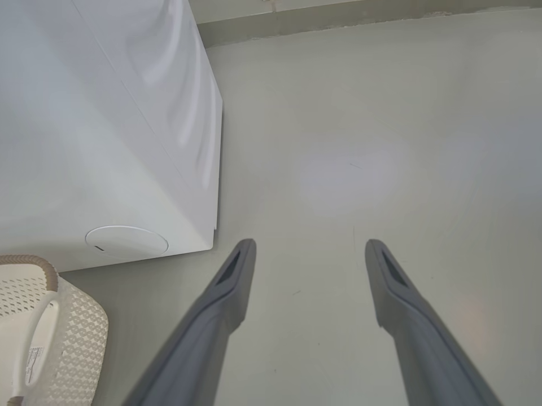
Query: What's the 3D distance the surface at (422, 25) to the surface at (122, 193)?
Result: Straight-line distance, the surface at (422, 25) to the surface at (122, 193): 85.1 centimetres.
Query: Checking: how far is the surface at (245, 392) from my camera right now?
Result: The surface at (245, 392) lies at roughly 32.1 centimetres from the camera.
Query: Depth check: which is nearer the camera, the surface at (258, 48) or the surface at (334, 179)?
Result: Out of the surface at (258, 48) and the surface at (334, 179), closest to the camera is the surface at (334, 179).
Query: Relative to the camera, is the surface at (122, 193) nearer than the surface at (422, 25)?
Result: yes
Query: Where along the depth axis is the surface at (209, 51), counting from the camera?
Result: Seen from the camera, the surface at (209, 51) lies at a depth of 81.5 centimetres.
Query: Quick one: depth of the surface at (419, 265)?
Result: The surface at (419, 265) sits 35.5 centimetres from the camera.
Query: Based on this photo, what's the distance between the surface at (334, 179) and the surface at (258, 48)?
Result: Between the surface at (334, 179) and the surface at (258, 48), the distance is 52.1 centimetres.
